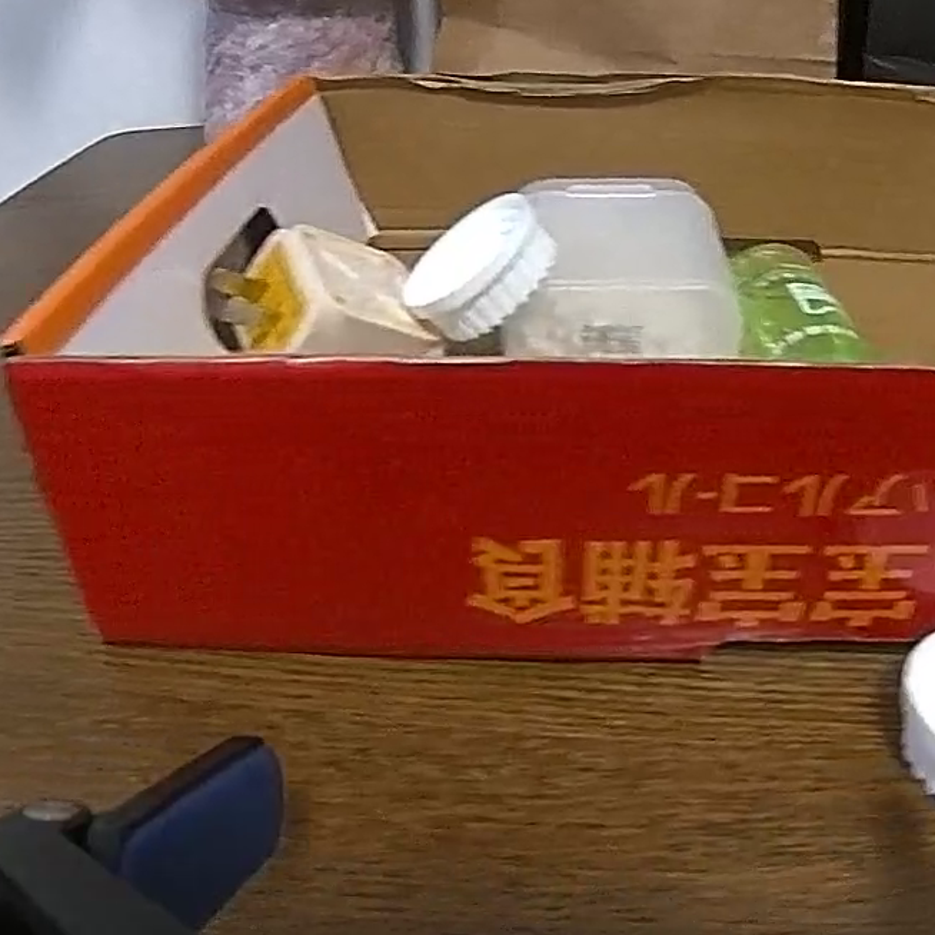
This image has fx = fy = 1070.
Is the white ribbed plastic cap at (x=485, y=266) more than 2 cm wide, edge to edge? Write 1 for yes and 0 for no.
1
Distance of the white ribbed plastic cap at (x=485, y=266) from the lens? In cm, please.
25.9 cm
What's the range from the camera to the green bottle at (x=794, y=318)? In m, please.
0.281 m
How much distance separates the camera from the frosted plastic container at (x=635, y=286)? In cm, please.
28.2 cm
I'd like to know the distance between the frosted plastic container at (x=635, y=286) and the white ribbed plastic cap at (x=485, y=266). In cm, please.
4.4 cm
